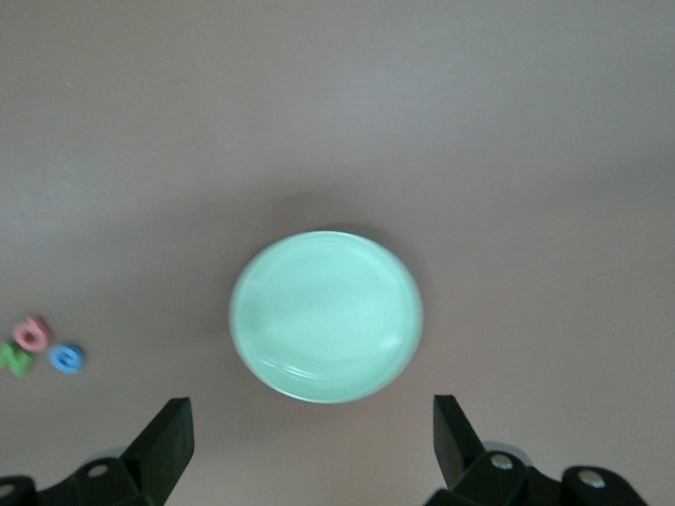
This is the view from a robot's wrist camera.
<question>Can you tell how far the green plate is from the camera? In inches, please. A rough figure will do. If it isn't there, say "null".</question>
<answer>18 inches</answer>
